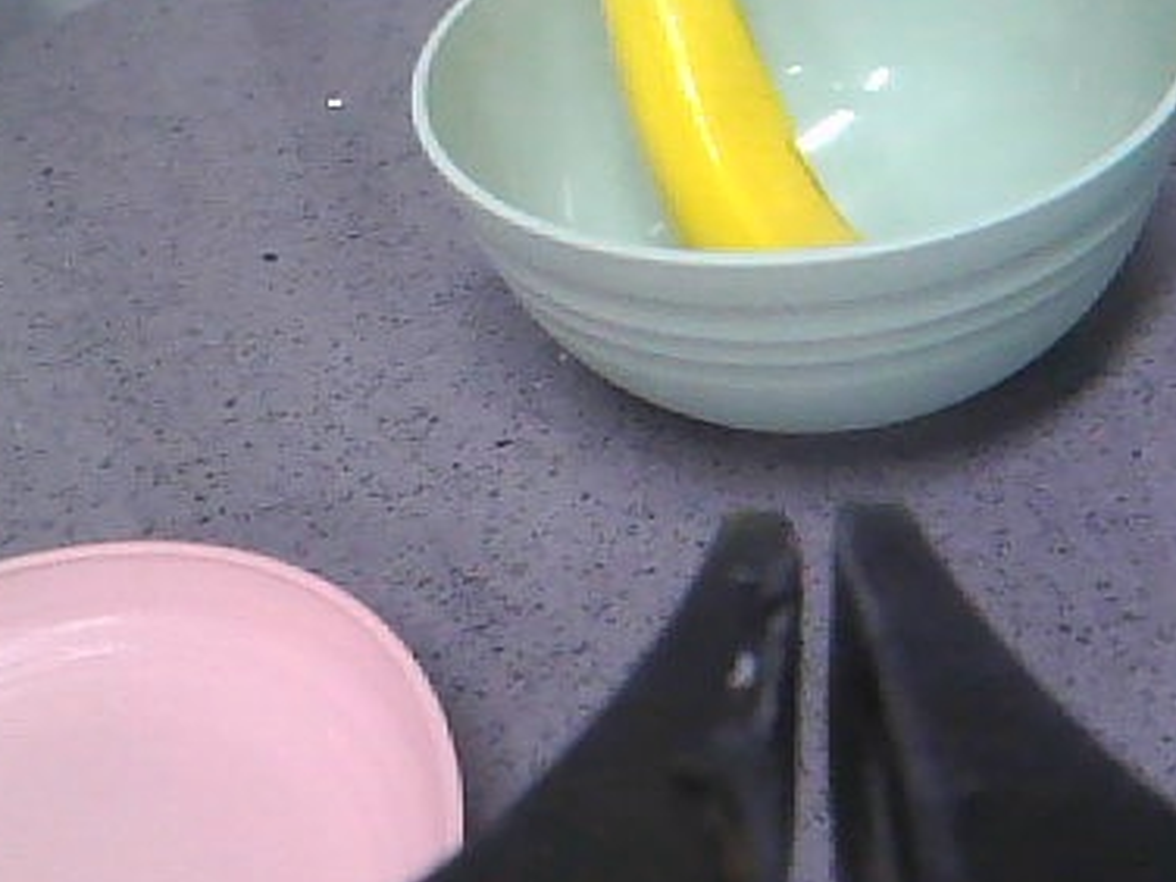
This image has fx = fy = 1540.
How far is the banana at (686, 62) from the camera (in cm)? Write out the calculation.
Actual span: about 3.8 cm
Opposite edges: (625, 89), (751, 34)
Apparent span = sqrt((751 - 625)^2 + (89 - 34)^2) = 137 px
Depth = focal length * actual span / apparent span = 1540 * 3.8 / 137 = 42.7 cm
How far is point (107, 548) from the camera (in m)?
0.348
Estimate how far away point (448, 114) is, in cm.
37.8
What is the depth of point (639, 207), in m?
0.442
